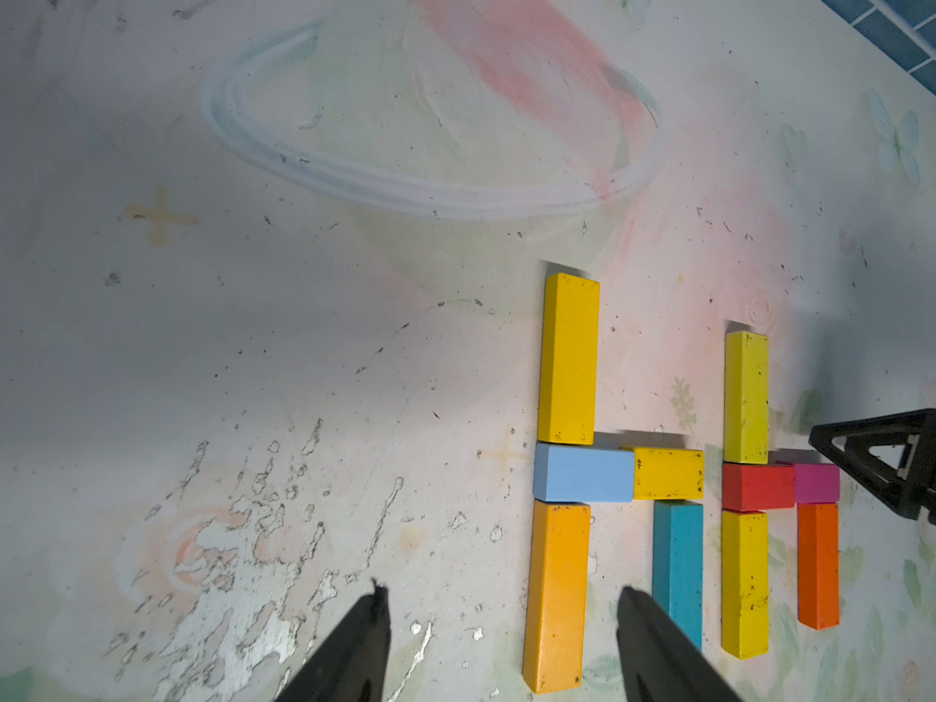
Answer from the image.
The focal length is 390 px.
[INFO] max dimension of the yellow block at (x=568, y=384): 3 in
